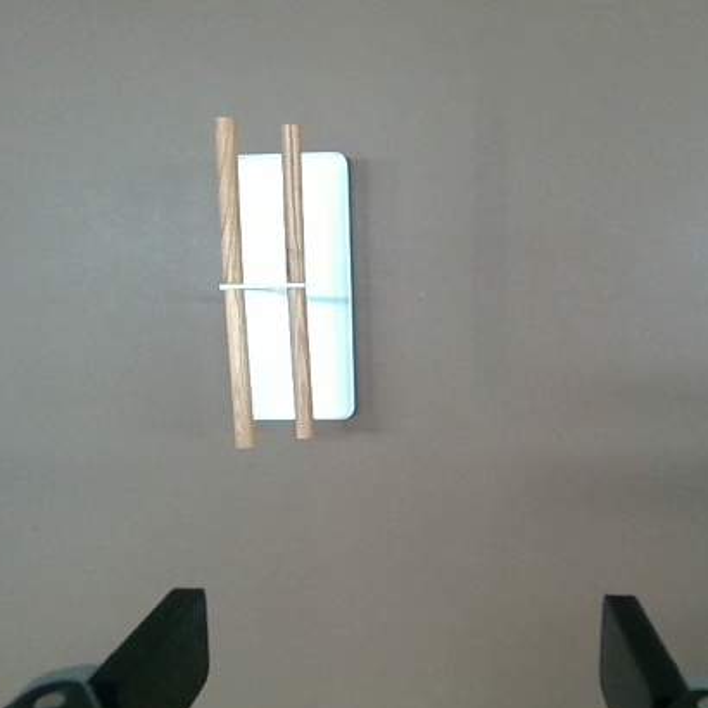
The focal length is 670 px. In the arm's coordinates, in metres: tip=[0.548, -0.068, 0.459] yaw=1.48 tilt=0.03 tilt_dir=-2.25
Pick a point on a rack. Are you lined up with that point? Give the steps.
Rack: pixel (289, 285)
Going straight down, the gripper lands at: (449, 411)
Gap right in the image ~ -0.119 m
Gap up in the image ~ 0.112 m
Image right, in the arm's axes = (cos(yaw), sin(yaw)) = (cos(1.48), sin(1.48)) = (0.091, 0.996)
Image up, in the arm's axes = (-sin(yaw), cos(yaw)) = (-0.996, 0.091)
Move = gap right * image right + gap up * image up = -0.119 * (0.091, 0.996) + 0.112 * (-0.996, 0.091) = (-0.122, -0.108) m
New position = tip + move = (0.548, -0.068) + (-0.122, -0.108) = (0.426, -0.176) m
Length of the move = sqrt((-0.122)**2 + (-0.108)**2) = 0.163 m
Lined up (within 0.02 m)? 0.163 >= 0.02, so no
